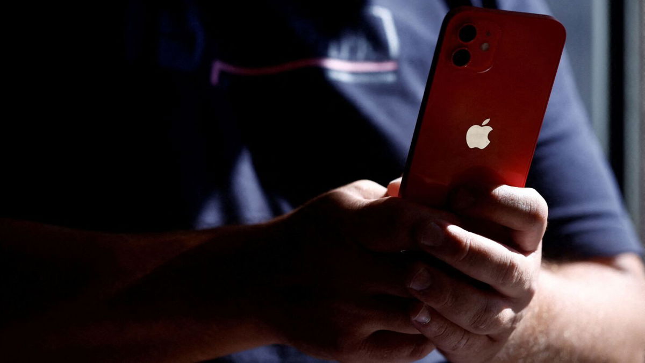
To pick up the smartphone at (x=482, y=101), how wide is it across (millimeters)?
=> Something like 72 mm.
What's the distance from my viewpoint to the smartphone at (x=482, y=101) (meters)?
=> Looks like 0.404 m.
